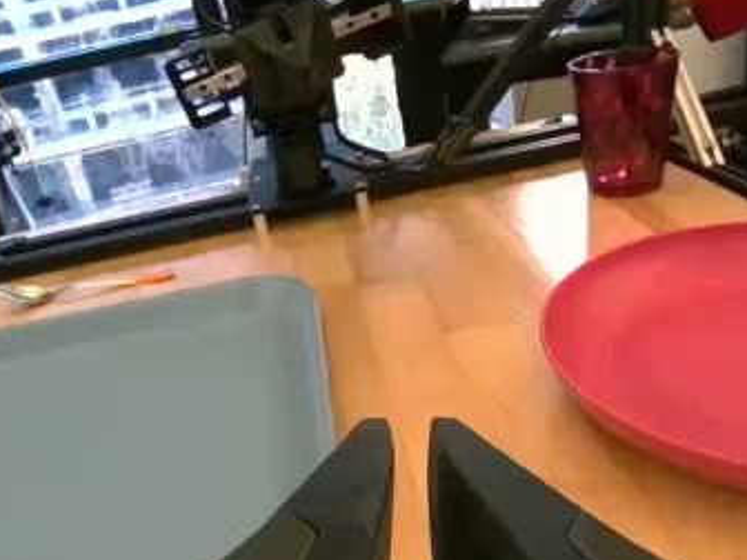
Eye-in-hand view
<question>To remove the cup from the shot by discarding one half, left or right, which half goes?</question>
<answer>right</answer>
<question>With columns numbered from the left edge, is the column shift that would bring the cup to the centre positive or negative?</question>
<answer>negative</answer>
